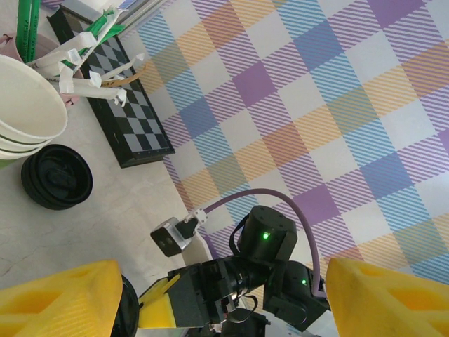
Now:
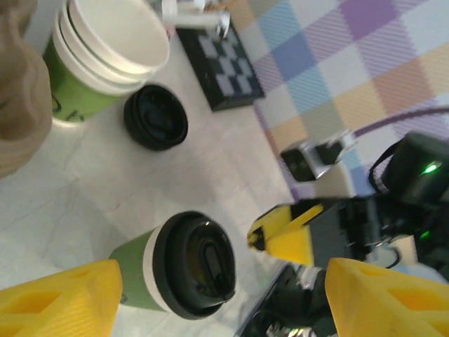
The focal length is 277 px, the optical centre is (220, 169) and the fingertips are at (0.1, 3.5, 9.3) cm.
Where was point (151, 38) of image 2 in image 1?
[49, 109]
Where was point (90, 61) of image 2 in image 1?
out of view
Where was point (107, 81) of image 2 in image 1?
[2, 150]
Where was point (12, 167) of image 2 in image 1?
out of view
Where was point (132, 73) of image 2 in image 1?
[27, 142]
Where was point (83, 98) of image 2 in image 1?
out of view
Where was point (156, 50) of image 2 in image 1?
[53, 119]
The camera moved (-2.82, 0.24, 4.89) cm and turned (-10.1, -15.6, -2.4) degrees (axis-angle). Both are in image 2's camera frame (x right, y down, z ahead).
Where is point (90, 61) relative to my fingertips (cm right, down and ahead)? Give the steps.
Same point in image 1: out of view, so can't triangulate
Depth by eye ~ 21.2 cm
Right of the camera ~ -10.1 cm
Down from the camera ~ -8.4 cm
From the fingertips = (right, down, depth) - fingertips = (-10.1, -8.4, 21.2) - (0.1, 3.5, 9.3) = (-10.2, -11.9, 11.9) cm
Would closing now pinch that exact spot? no
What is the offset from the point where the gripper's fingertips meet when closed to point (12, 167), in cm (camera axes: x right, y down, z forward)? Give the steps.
Same point in image 1: out of view, so can't triangulate
Depth by eye ~ 19.1 cm
Right of the camera ~ -14.6 cm
Down from the camera ~ -0.1 cm
From the fingertips = (right, down, depth) - fingertips = (-14.6, -0.1, 19.1) - (0.1, 3.5, 9.3) = (-14.7, -3.6, 9.8) cm
Would closing now pinch that exact spot? no
